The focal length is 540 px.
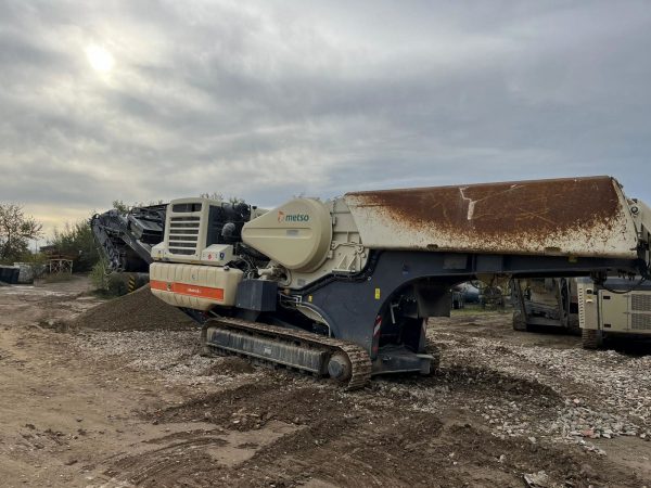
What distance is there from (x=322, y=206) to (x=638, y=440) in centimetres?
482

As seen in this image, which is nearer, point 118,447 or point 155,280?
point 118,447

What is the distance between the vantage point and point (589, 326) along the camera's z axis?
39.4 feet

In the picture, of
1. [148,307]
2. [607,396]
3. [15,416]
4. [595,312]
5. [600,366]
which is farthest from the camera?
[148,307]

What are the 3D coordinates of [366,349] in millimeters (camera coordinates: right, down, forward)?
(555, 1443, 7395)

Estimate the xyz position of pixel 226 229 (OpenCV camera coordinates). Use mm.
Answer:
(-1713, -253, 9352)

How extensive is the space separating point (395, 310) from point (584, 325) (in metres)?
6.49

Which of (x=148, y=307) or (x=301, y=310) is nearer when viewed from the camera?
(x=301, y=310)

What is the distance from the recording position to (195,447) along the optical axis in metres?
4.94

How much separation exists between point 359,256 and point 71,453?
14.0 feet

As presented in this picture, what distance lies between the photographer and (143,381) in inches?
302

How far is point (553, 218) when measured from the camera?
5.77m

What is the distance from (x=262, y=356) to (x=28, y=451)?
12.6ft

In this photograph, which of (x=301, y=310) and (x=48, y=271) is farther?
(x=48, y=271)

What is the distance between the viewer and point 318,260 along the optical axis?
802cm

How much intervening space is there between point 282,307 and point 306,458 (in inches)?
164

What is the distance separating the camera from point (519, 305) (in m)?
16.9

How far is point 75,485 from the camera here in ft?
13.5

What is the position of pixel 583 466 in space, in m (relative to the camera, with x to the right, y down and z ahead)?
(2.23, 1.93, 4.68)

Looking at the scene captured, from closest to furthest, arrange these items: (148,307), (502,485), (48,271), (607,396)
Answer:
(502,485) < (607,396) < (148,307) < (48,271)

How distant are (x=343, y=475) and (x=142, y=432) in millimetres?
2209

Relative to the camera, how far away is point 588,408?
6781 millimetres

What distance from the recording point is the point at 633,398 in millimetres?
7375
